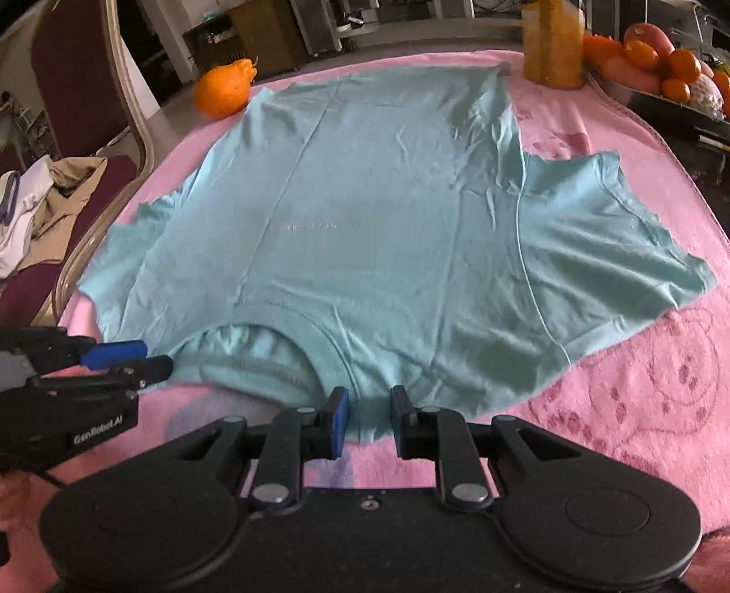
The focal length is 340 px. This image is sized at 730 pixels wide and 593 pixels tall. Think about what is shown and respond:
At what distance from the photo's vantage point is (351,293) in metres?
0.198

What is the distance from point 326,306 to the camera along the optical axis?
19.6 centimetres

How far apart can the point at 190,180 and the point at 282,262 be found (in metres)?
0.218

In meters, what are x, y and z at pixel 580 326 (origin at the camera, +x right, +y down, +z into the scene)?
(0.107, 0.005, 0.152)

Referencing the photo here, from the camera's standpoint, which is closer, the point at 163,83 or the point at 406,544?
the point at 406,544

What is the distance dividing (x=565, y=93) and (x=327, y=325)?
39.4 cm

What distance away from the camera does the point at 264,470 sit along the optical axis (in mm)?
63

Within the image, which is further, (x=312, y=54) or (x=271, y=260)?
(x=312, y=54)

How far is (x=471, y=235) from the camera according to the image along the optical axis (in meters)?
0.202

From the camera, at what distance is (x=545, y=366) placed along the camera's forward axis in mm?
144

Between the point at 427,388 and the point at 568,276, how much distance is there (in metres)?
0.103

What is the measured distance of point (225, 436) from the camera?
0.077m

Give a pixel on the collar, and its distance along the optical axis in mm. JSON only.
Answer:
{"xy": [273, 361], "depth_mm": 186}

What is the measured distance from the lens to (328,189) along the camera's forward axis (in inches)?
10.24

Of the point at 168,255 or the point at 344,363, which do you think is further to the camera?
the point at 168,255

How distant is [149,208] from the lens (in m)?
0.314

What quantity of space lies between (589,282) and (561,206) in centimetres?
6.6

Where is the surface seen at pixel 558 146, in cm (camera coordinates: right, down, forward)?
(16.4, -15.0, 24.1)
